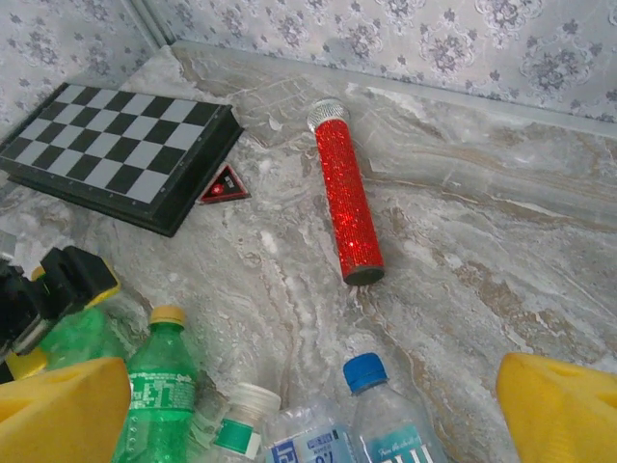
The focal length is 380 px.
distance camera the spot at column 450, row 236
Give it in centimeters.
about 36.0 centimeters

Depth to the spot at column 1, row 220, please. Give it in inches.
about 21.2 inches

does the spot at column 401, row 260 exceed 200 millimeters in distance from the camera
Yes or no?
yes

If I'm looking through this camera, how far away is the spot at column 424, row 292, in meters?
about 0.339 meters

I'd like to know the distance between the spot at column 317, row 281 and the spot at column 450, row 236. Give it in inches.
about 5.3 inches

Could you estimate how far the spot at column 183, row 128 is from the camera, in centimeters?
about 47.7 centimeters

